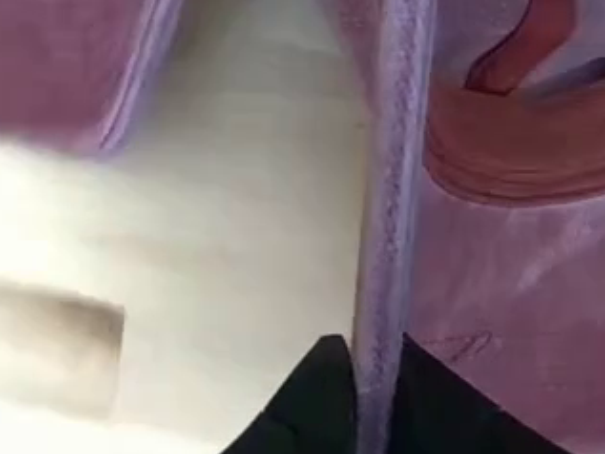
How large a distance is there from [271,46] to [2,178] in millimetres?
97

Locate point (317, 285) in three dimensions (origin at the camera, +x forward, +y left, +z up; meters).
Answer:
(0.212, -0.005, -0.020)

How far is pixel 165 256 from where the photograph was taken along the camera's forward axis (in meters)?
0.207

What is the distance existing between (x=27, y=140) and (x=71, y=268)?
0.056 metres

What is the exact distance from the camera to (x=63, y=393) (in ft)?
0.720

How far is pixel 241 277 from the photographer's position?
210 millimetres

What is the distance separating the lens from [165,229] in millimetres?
205

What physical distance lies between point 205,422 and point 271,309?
2.04 inches

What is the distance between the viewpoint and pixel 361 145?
0.199m

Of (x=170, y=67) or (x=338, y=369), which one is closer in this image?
(x=338, y=369)

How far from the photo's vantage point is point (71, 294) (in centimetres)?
20.9

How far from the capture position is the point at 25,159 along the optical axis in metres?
0.197

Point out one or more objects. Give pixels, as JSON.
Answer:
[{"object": "maroon hat", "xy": [598, 268]}]

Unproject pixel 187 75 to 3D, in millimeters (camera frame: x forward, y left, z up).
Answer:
(192, 36, 47)

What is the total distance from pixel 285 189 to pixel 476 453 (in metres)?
0.147

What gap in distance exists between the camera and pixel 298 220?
206 millimetres

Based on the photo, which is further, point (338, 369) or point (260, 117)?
point (260, 117)

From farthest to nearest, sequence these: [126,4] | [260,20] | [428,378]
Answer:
[260,20] → [126,4] → [428,378]
